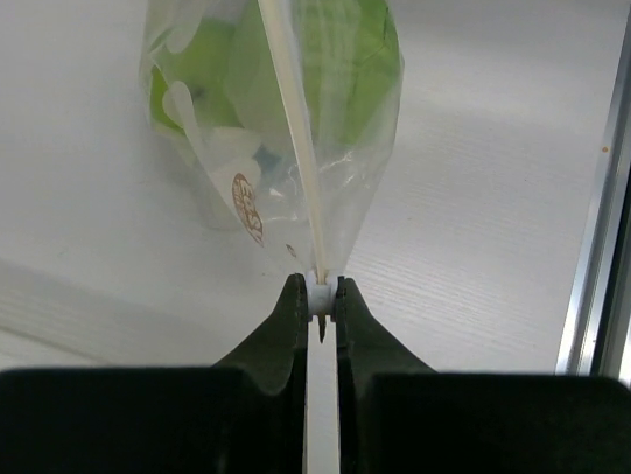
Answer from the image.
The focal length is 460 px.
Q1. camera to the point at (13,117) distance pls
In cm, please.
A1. about 33.4 centimetres

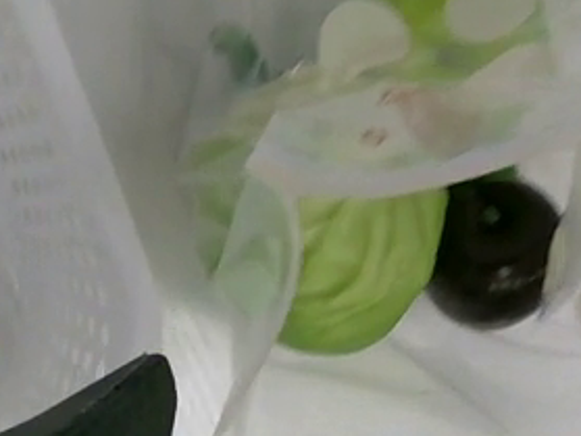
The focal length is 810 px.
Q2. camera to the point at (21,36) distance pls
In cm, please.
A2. about 31.3 centimetres

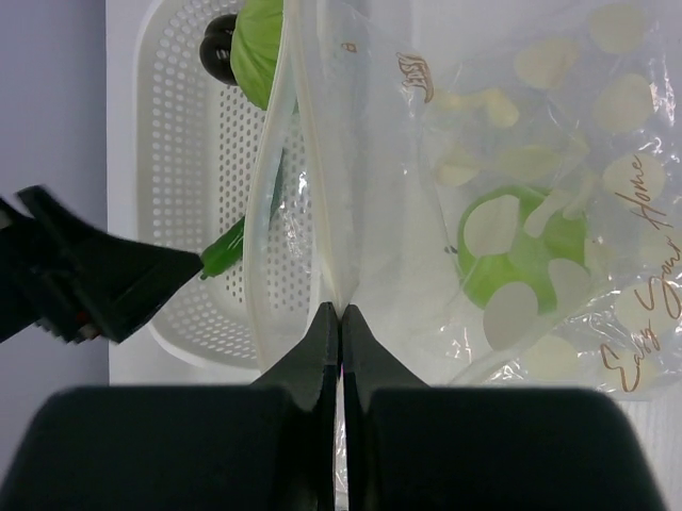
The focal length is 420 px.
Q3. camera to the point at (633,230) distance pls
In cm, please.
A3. about 27.8 centimetres

